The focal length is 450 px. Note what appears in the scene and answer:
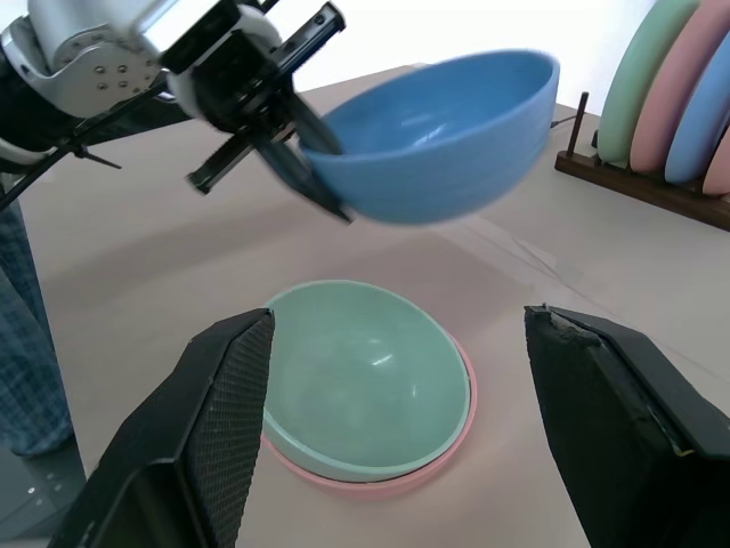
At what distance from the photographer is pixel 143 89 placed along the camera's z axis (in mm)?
270

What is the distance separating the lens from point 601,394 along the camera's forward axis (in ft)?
0.221

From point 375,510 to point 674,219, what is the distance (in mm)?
451

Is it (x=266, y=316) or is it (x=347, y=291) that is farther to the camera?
(x=347, y=291)

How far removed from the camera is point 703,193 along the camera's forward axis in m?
0.484

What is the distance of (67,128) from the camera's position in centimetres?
28.3

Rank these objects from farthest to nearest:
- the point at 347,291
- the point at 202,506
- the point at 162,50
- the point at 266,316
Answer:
the point at 347,291 → the point at 162,50 → the point at 266,316 → the point at 202,506

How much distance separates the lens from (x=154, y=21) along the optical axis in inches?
8.10

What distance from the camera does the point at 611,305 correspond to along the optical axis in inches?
14.96

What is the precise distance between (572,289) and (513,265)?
0.181 feet

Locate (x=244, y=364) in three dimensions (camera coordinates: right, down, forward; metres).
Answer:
(-0.020, 0.016, 0.080)

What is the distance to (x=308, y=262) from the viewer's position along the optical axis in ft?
1.410

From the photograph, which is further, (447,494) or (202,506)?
(447,494)

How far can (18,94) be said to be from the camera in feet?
0.835

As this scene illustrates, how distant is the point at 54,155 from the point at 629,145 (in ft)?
1.842

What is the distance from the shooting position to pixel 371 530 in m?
0.243

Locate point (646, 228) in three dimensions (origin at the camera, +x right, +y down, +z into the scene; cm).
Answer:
(30.5, -4.9, 47.2)

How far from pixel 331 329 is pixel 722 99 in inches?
16.72

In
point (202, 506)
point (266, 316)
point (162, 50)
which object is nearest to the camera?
point (202, 506)

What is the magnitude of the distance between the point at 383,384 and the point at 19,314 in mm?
851

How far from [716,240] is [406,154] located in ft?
1.418

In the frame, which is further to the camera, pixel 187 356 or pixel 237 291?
pixel 237 291

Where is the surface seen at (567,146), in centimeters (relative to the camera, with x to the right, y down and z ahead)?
(29.0, -17.8, 62.1)
